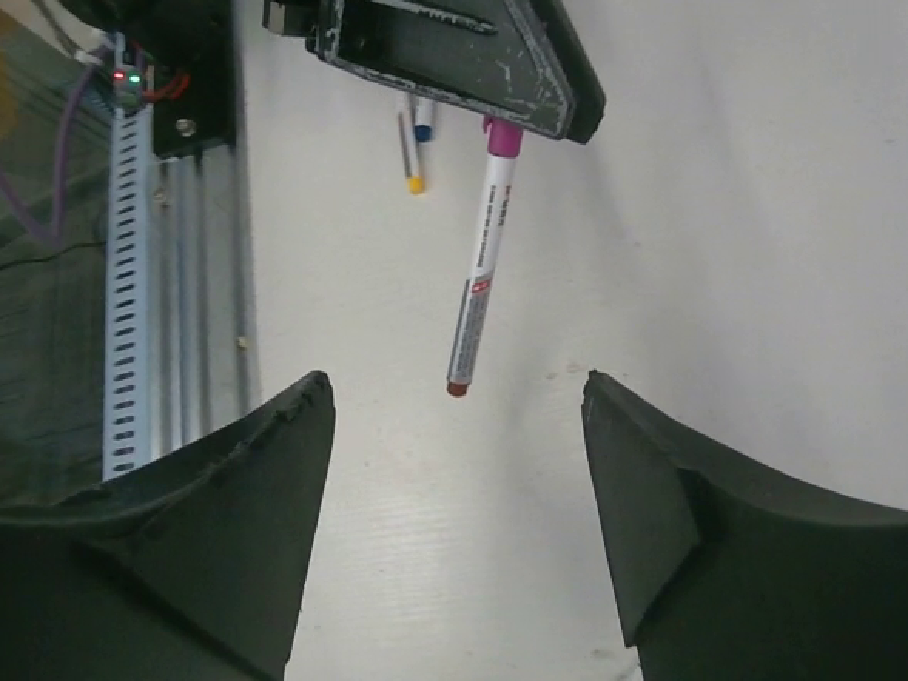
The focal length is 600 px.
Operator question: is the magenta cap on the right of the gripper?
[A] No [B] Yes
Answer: B
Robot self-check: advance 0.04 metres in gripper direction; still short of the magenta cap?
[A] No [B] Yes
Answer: B
